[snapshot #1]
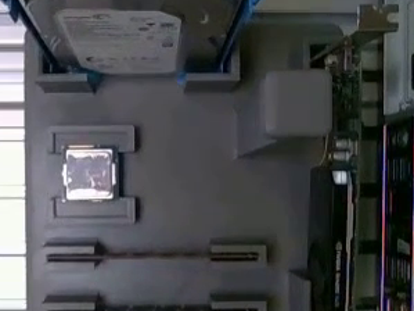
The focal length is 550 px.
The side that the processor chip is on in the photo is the left.
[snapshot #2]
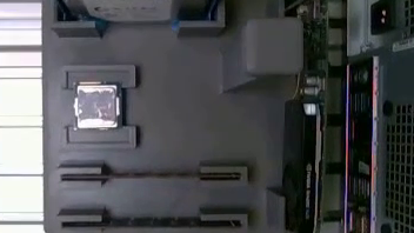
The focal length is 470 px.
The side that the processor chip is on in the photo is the left.
